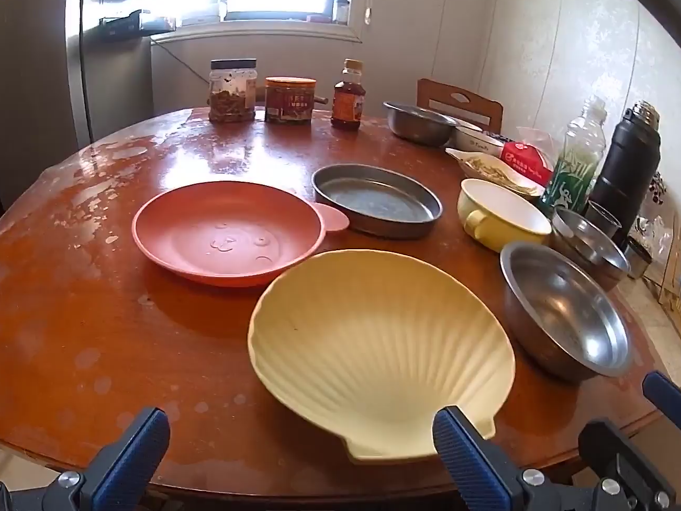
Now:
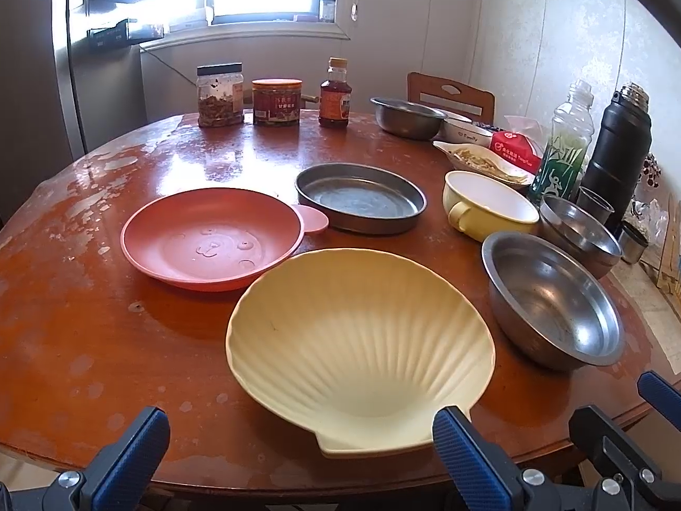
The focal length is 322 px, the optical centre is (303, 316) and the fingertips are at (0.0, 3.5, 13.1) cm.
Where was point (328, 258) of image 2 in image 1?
[351, 259]
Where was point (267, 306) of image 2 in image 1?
[289, 305]
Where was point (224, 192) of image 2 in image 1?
[241, 186]
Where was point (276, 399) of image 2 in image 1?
[299, 401]
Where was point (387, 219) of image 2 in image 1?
[405, 223]
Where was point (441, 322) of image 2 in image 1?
[461, 328]
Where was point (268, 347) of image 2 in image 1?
[289, 348]
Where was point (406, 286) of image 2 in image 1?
[427, 291]
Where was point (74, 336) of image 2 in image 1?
[80, 327]
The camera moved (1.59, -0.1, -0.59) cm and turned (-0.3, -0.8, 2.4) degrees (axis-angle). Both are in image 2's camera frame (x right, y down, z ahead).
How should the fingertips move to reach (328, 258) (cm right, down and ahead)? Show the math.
Match in image 1: (351, 259)
Lens distortion: small
Corrected for the turn = (351, 259) rotated by (0.3, 0.8, -2.4) degrees = (353, 255)
Disparity in x = 353 - 328 = 25 px
Pixels from centre = 353 - 303 = 50 px
Depth = (focal length * move right - pixels from centre * move ahead) / disparity = (322 * 1.59 - 50 * (-0.59)) / 25 = (511.98 - (-29.5)) / 25 = 541.48 / 25 = 21.7 cm
Right of the camera = (x - centre x) * depth / focal length = (328 - 303) * 21.7 / 322 = 1.7 cm
Down from the camera = (y - centre y) * depth / focal length = (258 - 316) * 21.7 / 322 = -3.9 cm
Offset = (right, down, depth) - fingertips = (1.7, -3.9, 21.7) - (0.0, 3.5, 13.1) = (1.7, -7.4, 8.6) cm
Would the fingertips close on that exact spot? no
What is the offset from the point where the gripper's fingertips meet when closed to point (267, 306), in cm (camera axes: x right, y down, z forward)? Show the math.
Match in image 1: (289, 305)
Lens distortion: small
Corrected for the turn = (289, 305) rotated by (0.3, 0.8, -2.4) degrees = (293, 304)
Disparity in x = 293 - 267 = 26 px
Pixels from centre = 293 - 303 = -10 px
Depth = (focal length * move right - pixels from centre * move ahead) / disparity = (322 * 1.59 - (-10) * (-0.59)) / 26 = (511.98 - 5.9) / 26 = 506.08 / 26 = 19.5 cm
Right of the camera = (x - centre x) * depth / focal length = (267 - 303) * 19.5 / 322 = -2.2 cm
Down from the camera = (y - centre y) * depth / focal length = (306 - 316) * 19.5 / 322 = -0.6 cm
Offset = (right, down, depth) - fingertips = (-2.2, -0.6, 19.5) - (0.0, 3.5, 13.1) = (-2.2, -4.1, 6.4) cm
Would the fingertips close on that exact spot? no
